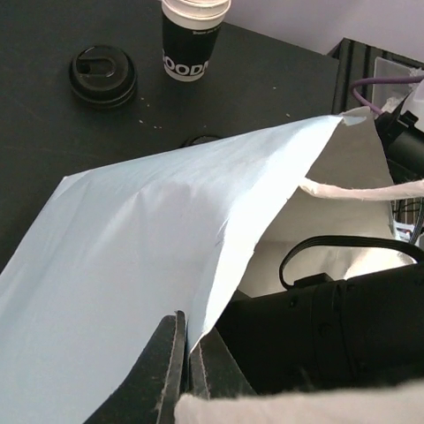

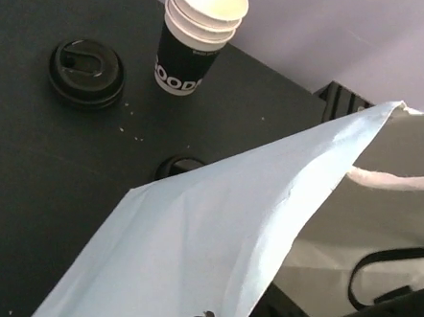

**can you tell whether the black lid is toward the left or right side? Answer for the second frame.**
left

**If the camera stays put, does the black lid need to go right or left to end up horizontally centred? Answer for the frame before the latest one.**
right

